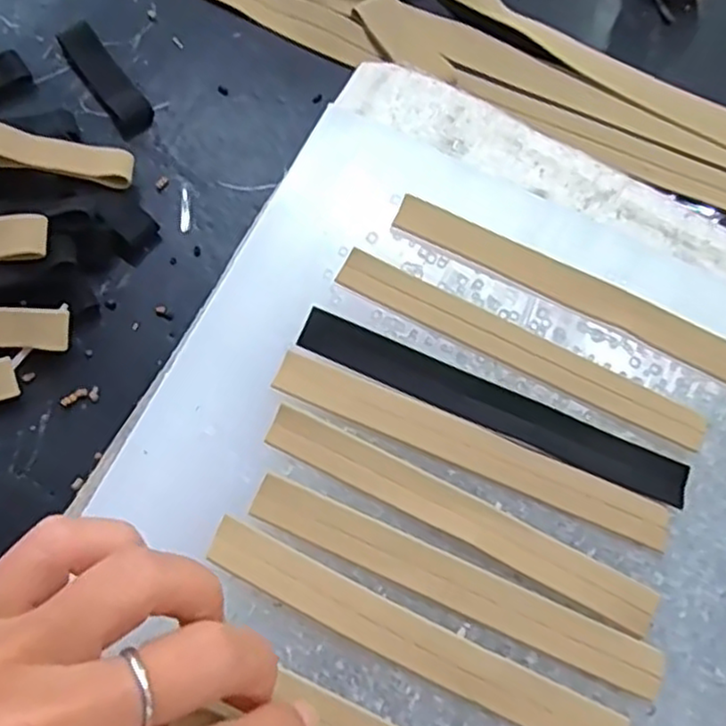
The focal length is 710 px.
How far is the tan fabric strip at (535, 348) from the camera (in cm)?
24.3
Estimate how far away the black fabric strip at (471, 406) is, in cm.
23.6
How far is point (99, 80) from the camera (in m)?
0.319
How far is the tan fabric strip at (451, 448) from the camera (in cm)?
23.0
